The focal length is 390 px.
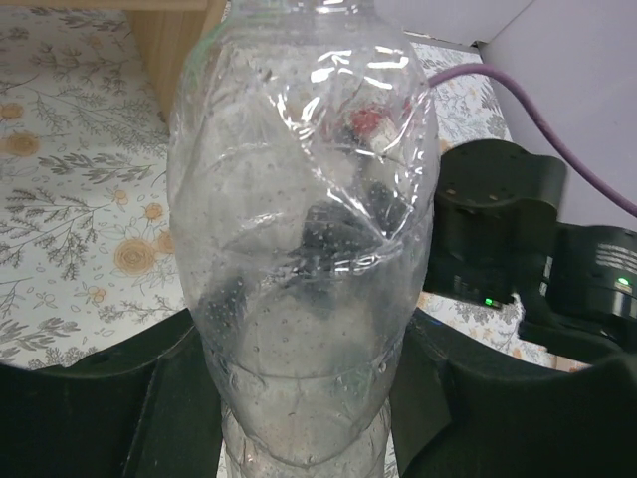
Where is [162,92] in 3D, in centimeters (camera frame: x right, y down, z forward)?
(-17.2, -17.5, 45.1)

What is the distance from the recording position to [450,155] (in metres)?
0.232

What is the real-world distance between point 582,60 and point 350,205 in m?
0.855

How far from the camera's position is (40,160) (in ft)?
1.307

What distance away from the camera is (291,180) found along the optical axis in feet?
0.283

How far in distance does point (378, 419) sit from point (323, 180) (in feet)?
0.228

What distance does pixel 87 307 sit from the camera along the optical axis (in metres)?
0.377

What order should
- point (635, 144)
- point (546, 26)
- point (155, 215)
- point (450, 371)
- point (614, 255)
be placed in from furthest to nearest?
point (546, 26)
point (635, 144)
point (155, 215)
point (614, 255)
point (450, 371)

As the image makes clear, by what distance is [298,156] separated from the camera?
0.086 meters

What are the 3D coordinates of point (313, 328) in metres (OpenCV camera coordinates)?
(0.001, 0.020, 0.091)

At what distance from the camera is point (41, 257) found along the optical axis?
0.373 metres

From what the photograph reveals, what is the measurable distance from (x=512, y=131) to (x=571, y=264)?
68.5 cm

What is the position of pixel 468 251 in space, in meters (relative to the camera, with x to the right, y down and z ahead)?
(0.097, 0.005, 0.240)

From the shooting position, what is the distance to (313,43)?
0.086 metres

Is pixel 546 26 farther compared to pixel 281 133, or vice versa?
pixel 546 26

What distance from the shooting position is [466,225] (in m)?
0.224

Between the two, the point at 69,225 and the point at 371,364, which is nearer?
the point at 371,364

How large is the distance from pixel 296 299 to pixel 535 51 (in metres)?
0.916

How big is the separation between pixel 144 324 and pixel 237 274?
34.9 cm

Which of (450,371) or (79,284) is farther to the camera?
(79,284)

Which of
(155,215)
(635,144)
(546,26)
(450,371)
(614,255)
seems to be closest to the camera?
(450,371)

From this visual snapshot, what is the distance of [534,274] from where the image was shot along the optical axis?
0.774ft

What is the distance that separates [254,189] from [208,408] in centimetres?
6.0
